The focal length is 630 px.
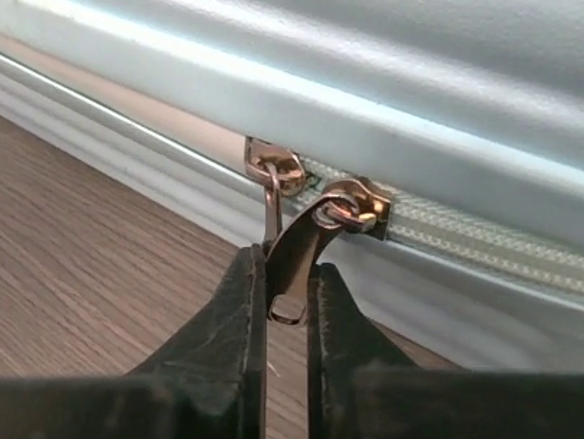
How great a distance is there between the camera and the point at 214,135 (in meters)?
0.135

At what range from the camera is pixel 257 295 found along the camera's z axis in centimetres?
11.7

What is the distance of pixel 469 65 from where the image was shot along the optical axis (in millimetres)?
84

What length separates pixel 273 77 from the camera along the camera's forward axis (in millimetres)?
107

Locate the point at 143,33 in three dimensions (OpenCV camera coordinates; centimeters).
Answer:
(-2.9, -3.6, 12.0)

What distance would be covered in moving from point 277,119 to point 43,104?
0.120 m

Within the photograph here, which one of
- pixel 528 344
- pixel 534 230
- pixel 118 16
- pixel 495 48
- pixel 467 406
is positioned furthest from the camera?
pixel 528 344

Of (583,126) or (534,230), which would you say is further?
(534,230)

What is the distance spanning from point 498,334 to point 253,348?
0.079 m

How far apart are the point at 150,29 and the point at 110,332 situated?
17.1 cm

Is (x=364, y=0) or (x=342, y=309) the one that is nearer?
(x=364, y=0)

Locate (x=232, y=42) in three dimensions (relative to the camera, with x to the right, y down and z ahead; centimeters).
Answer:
(-1.0, -3.1, 10.8)

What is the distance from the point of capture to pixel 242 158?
133 millimetres

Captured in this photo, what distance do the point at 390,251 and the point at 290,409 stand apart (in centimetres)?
11.5

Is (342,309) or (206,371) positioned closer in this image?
(206,371)

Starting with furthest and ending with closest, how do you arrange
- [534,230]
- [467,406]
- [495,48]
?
[534,230] → [495,48] → [467,406]

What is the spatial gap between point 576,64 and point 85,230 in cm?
25.5

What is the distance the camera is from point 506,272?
4.38 inches

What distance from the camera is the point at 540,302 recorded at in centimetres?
11.3

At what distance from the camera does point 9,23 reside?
0.151 m

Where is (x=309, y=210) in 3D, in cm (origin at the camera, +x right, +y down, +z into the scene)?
(0.3, -0.2, 12.3)

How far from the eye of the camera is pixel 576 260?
10.1cm

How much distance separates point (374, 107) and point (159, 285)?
0.187m
